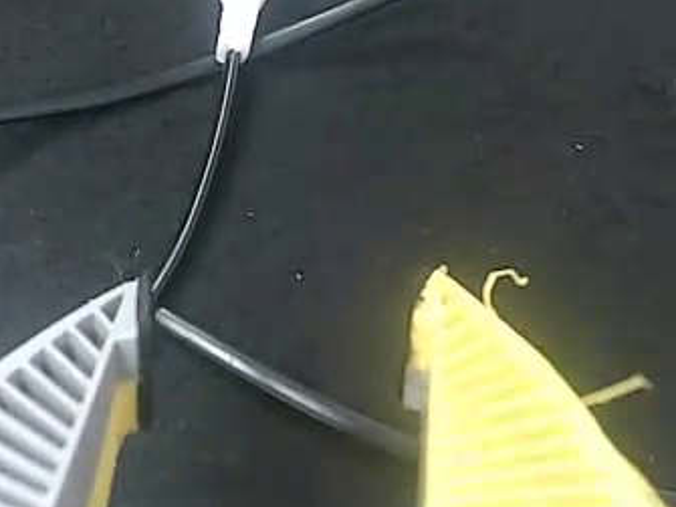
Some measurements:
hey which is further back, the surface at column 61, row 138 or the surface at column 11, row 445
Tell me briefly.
Probably the surface at column 61, row 138.
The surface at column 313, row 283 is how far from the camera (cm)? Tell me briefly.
Close to 20.3 cm.
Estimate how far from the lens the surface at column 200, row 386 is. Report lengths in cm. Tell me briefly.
About 18.7 cm from the camera.
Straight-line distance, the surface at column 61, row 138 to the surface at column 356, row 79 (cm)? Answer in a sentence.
My estimate is 7.6 cm.
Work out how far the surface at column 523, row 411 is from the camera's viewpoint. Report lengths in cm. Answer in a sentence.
The depth is 10.7 cm.
